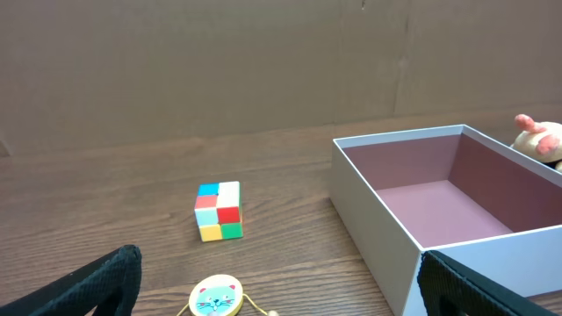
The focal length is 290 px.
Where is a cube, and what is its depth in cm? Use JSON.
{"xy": [217, 202], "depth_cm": 32.2}
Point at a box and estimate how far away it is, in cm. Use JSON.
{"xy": [435, 190], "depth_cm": 41.1}
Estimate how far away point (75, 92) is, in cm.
51.9
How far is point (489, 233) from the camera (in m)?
0.335
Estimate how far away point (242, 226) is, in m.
0.360
